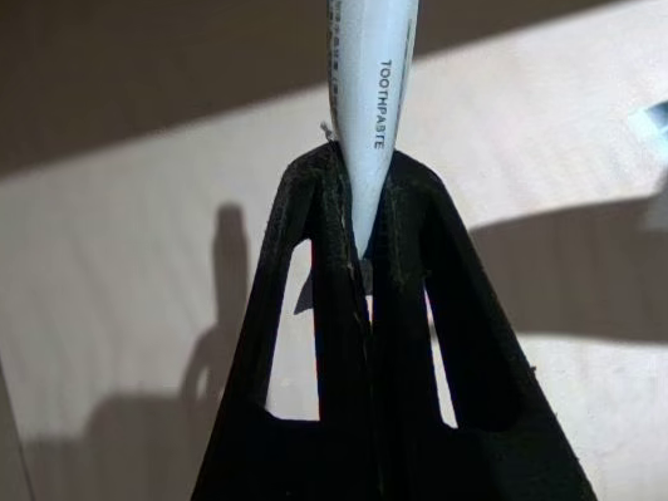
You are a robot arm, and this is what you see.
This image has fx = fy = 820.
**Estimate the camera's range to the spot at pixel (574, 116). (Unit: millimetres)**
335 millimetres

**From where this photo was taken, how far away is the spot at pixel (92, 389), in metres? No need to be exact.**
0.30 metres

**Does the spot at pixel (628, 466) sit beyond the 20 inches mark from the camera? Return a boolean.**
false

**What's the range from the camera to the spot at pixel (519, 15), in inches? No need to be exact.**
13 inches

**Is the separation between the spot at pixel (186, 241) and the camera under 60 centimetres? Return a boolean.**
true

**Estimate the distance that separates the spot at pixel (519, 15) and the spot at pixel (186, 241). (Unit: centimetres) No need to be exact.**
17 centimetres

